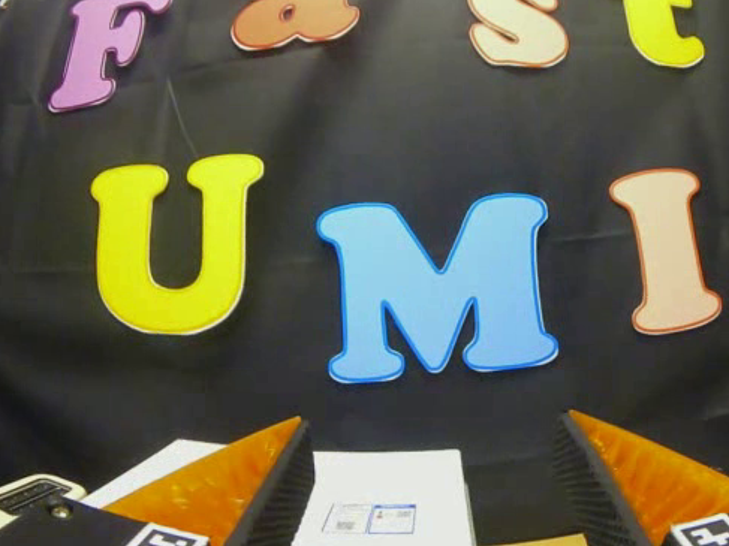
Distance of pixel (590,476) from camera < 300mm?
yes
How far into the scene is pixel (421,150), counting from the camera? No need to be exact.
691mm
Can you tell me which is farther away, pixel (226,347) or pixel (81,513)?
pixel (226,347)
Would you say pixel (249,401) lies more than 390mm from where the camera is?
yes
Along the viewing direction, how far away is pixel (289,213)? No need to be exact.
703mm
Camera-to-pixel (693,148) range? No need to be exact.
646mm
